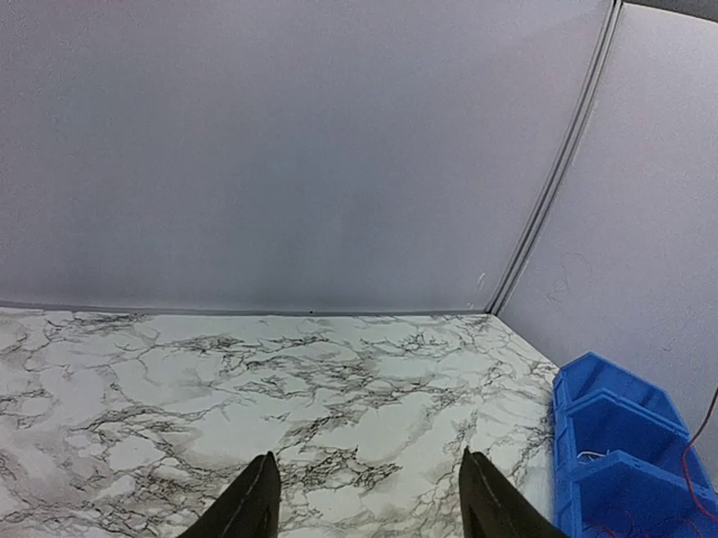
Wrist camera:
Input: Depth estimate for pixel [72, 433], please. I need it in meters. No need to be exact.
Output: 0.27
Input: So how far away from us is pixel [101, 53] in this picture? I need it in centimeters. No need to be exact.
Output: 32
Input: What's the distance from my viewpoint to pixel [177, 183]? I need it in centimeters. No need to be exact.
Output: 46
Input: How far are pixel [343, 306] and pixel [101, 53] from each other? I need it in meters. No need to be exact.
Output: 0.58
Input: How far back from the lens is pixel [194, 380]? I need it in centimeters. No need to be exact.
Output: 42
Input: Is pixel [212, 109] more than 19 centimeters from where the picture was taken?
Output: yes
